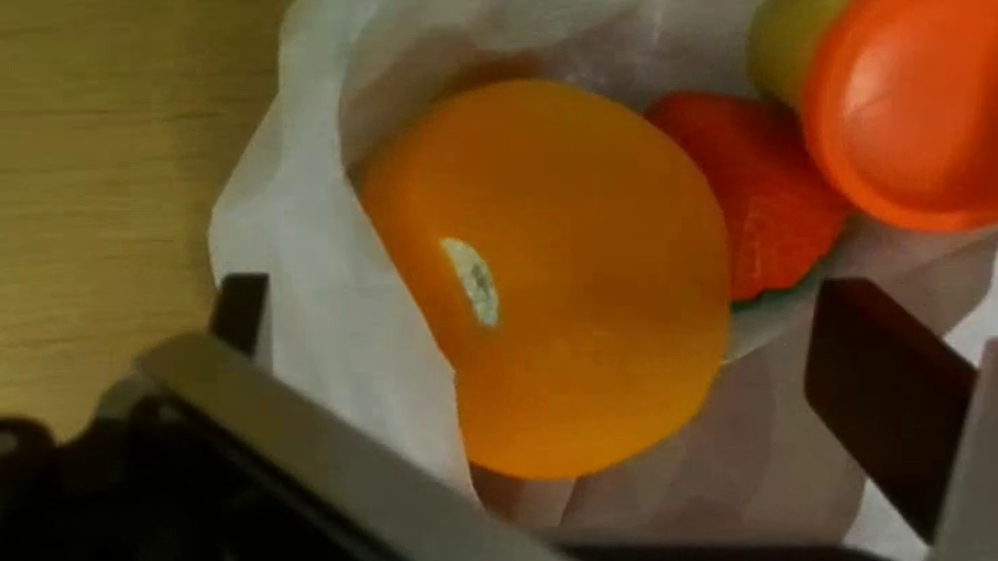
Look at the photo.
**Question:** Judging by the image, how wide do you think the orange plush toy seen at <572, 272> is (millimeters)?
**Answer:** 59 mm.

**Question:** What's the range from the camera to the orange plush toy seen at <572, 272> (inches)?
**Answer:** 7.2 in.

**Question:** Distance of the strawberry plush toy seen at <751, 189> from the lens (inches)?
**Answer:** 8.2 in.

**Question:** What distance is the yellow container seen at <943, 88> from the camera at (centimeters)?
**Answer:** 18.5 cm.

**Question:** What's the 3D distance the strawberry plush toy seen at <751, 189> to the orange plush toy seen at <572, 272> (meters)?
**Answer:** 0.051 m.

